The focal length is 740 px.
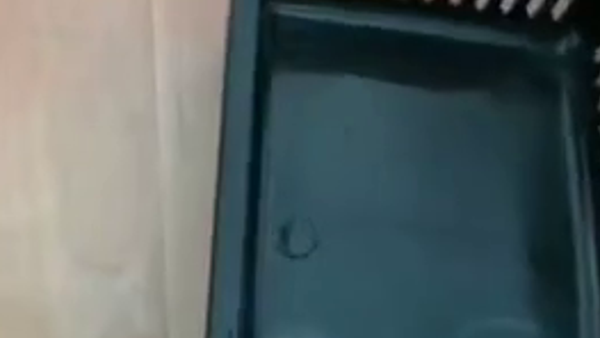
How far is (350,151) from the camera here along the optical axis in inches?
7.32

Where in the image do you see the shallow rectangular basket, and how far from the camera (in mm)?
[505, 222], 190 mm

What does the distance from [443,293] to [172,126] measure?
0.247 feet

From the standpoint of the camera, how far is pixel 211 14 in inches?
7.70

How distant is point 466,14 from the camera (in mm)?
205

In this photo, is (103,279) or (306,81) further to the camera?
(306,81)

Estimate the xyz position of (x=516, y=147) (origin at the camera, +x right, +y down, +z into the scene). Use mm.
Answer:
(53, -5, 199)

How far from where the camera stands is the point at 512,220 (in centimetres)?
19.1

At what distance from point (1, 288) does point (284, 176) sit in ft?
0.231

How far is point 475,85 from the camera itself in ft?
0.663

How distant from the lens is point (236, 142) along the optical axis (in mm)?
124

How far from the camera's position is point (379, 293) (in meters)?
0.175

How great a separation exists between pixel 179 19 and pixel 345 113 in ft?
0.160

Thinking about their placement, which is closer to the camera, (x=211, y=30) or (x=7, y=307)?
(x=7, y=307)

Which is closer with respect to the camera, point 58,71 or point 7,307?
point 7,307

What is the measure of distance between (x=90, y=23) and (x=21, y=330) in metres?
0.079

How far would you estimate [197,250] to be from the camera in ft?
0.558

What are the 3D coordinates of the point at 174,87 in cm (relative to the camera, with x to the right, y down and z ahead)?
(-3.2, -2.0, 18.5)
